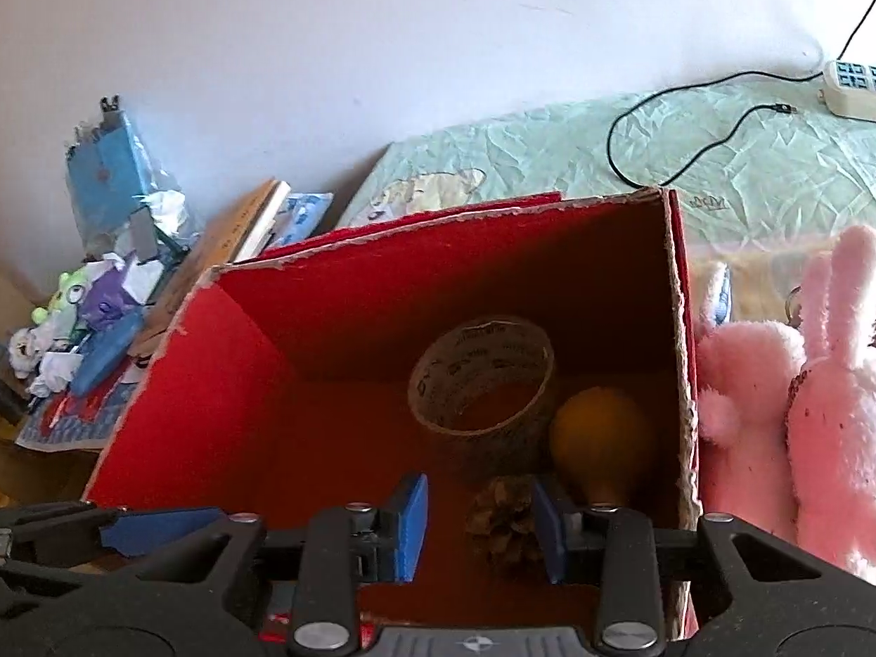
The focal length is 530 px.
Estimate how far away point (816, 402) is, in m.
0.17
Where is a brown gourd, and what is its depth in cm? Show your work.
Location: (600, 440)
Edge pixels: (556, 411), (645, 478)
Span in pixels = √((645 - 556)² + (478 - 411)²) = 111 px
Actual span ≈ 5.5 cm
Depth = focal length × actual span / span in pixels = 530 × 5.5 / 111 = 26.3 cm
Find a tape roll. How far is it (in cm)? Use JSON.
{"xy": [483, 383], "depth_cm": 33.6}
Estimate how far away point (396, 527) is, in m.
0.10
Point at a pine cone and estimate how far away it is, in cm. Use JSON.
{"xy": [503, 528], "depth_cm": 24.5}
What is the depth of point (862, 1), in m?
0.39
